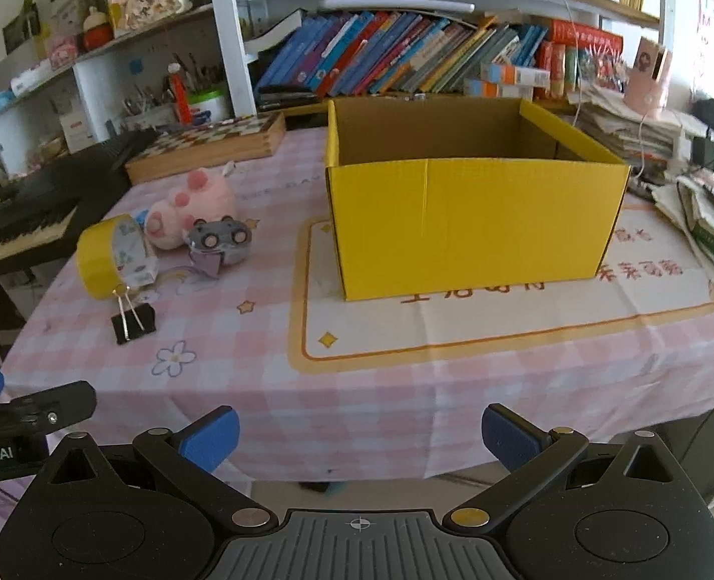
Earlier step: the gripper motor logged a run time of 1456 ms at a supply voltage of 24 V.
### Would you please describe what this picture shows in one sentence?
A gripper faces a table with a pink checked cloth, holding an open yellow box, a roll of tape, a binder clip and small toys, with bookshelves behind.

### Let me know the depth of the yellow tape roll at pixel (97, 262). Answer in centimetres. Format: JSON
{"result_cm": 29}

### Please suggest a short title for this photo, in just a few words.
Robot gripper facing a cluttered table

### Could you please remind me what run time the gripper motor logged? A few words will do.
1456 ms

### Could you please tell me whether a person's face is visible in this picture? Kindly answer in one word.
No

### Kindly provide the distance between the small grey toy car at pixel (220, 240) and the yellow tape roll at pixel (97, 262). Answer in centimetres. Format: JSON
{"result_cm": 12}

